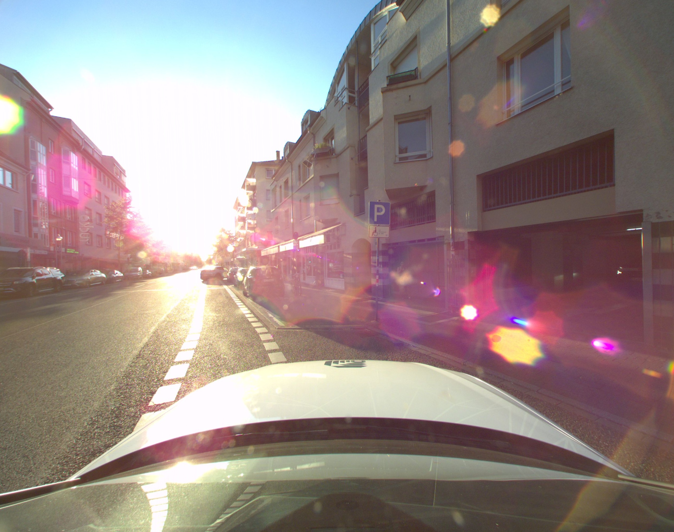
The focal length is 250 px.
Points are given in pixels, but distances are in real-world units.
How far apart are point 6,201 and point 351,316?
2898 cm

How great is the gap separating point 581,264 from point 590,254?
1.68m

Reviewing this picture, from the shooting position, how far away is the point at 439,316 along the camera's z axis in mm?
7094

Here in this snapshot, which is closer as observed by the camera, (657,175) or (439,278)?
(657,175)

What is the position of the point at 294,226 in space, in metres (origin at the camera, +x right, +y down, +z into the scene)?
(-3.96, -3.17, 21.11)

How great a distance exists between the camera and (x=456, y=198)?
742 centimetres

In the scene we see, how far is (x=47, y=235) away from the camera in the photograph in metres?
23.3

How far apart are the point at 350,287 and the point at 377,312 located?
5129 millimetres

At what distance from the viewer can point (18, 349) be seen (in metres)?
4.80

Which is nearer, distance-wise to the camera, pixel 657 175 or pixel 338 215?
pixel 657 175

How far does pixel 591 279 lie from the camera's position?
11.6 metres

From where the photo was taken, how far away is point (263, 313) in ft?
28.6

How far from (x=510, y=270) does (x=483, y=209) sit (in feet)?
18.4

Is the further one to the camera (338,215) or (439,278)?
(338,215)

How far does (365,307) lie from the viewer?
8.74m

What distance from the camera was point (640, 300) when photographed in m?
4.29

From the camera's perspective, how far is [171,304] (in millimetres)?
10421

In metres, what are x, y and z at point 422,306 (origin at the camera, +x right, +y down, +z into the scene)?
(2.72, 1.41, 8.49)

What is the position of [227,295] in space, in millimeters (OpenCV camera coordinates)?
(-6362, 1688, 14091)

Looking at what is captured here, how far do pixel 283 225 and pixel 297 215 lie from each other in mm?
4402

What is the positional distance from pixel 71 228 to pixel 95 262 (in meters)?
7.94

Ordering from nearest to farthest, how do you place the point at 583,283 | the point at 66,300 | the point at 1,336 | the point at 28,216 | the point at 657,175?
the point at 657,175 < the point at 1,336 < the point at 583,283 < the point at 66,300 < the point at 28,216

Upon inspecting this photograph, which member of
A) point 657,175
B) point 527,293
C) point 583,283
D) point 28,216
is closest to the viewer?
point 657,175
